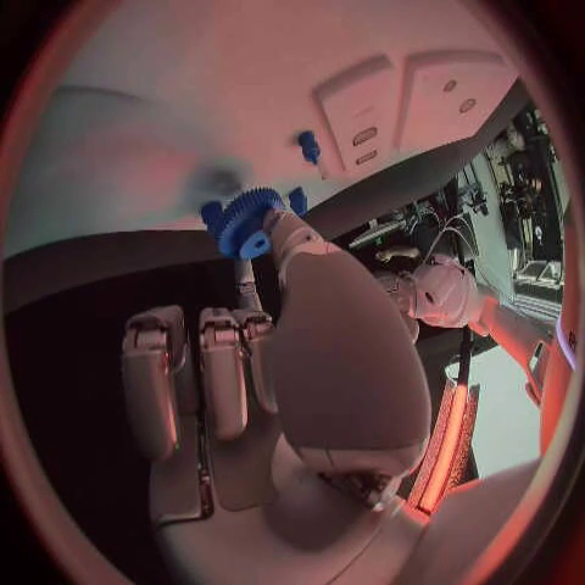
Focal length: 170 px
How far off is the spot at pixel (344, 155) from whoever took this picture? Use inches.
5 inches
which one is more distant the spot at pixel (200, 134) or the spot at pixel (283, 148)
the spot at pixel (283, 148)
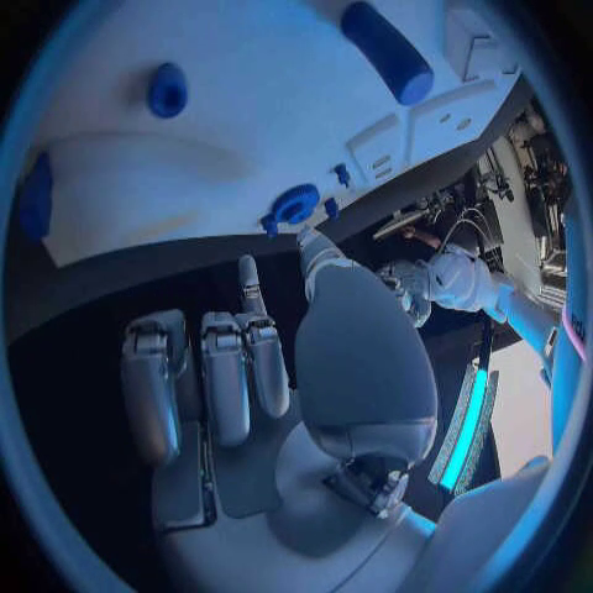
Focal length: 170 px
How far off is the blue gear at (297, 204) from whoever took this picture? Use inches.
7 inches
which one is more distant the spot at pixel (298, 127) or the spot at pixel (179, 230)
the spot at pixel (179, 230)
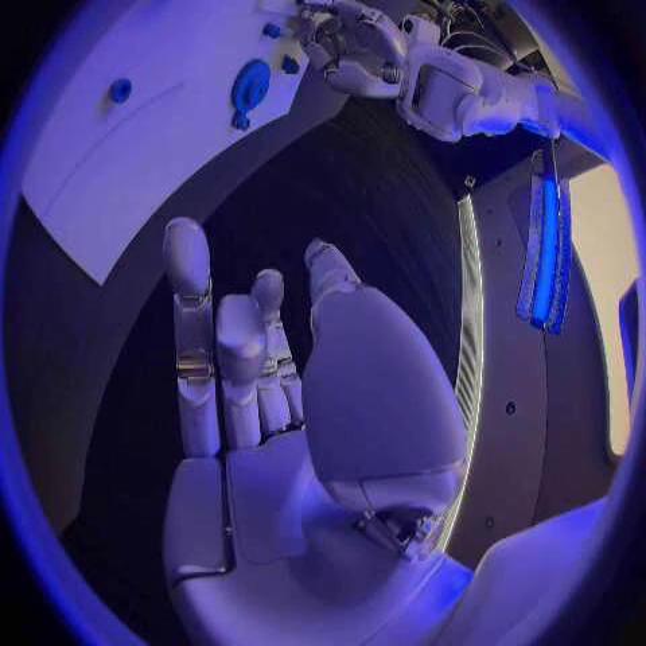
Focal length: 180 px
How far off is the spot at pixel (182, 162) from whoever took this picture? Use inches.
6 inches
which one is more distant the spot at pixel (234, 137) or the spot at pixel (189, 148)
the spot at pixel (234, 137)
